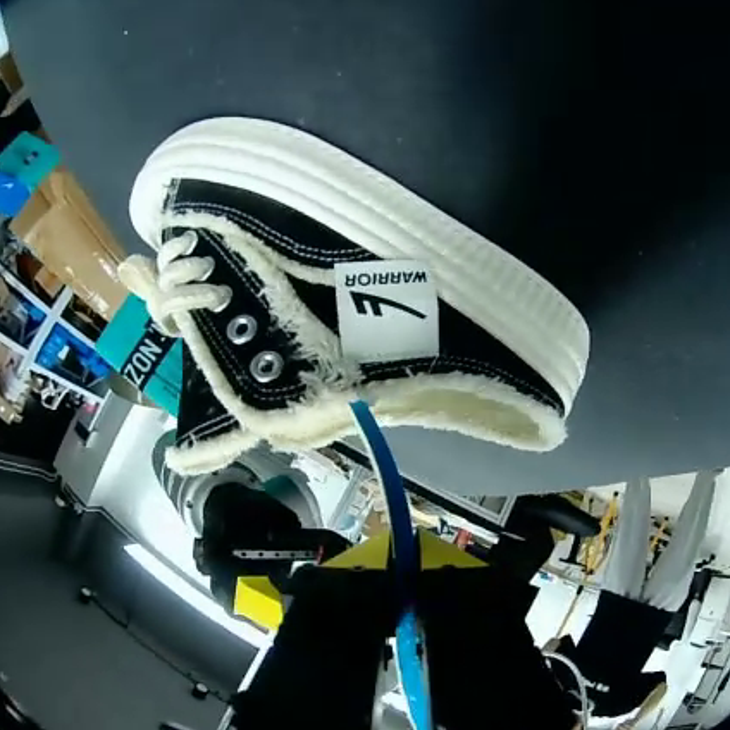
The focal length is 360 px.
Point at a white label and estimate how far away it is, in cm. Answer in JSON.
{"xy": [388, 321], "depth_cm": 12.0}
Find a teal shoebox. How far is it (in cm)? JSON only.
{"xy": [131, 346], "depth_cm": 42.7}
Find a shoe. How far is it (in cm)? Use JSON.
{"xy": [255, 210], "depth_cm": 11.9}
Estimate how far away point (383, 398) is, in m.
0.120
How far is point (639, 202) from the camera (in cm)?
8.2
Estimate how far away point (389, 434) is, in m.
0.540
